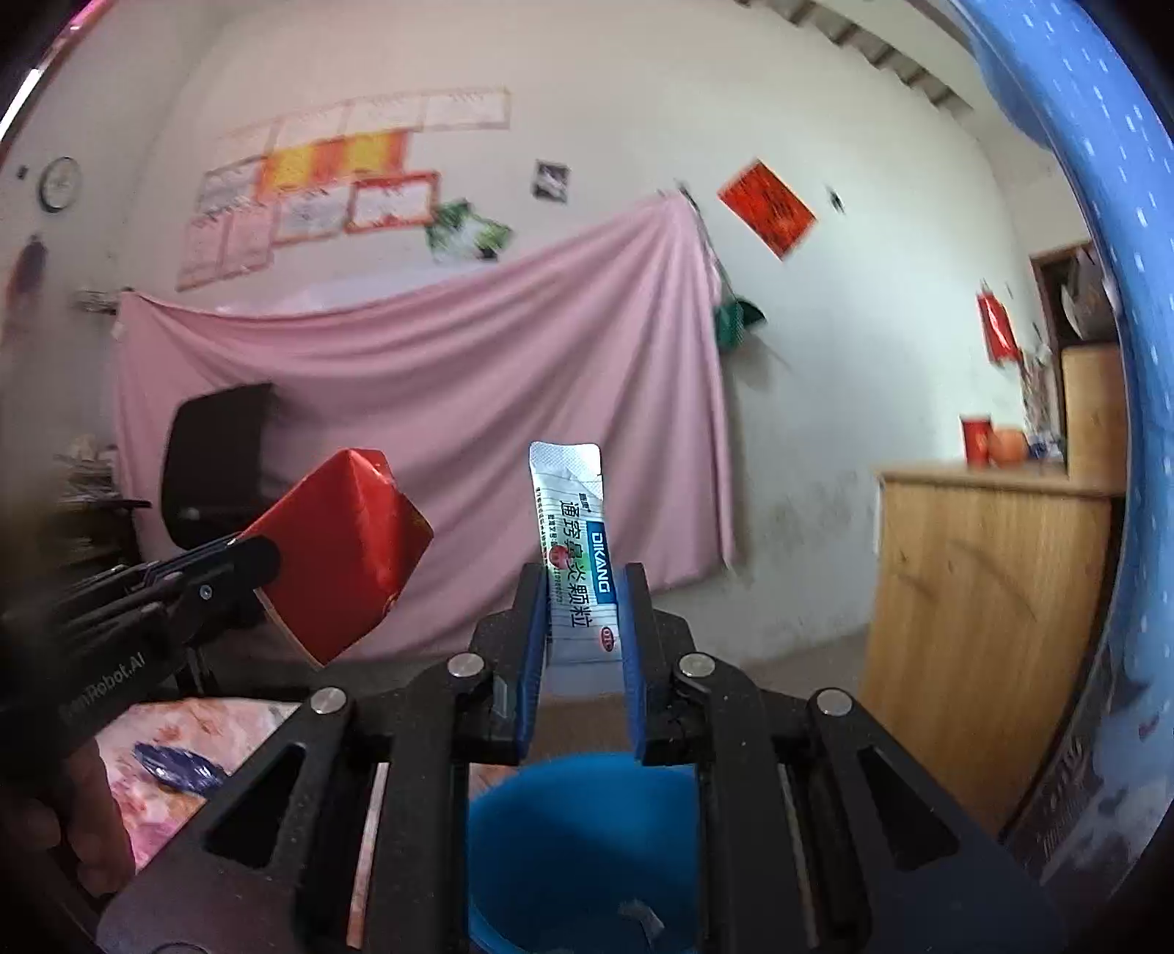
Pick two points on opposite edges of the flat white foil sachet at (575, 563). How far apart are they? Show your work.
Actual size ~ 1.8 cm
Endpoints: (546, 566), (610, 560)
Apparent size = sqrt((610 - 546)**2 + (566 - 560)**2) = 64 px
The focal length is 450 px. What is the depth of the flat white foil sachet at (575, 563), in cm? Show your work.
Depth = focal length * actual size / apparent size = 450 * 1.8 / 64 = 12.7 cm
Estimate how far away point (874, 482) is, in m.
1.435
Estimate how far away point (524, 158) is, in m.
1.169
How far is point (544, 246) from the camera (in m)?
1.186
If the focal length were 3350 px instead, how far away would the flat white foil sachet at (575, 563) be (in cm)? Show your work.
Depth = focal length * actual size / apparent size = 3350 * 1.8 / 64 = 94.2 cm
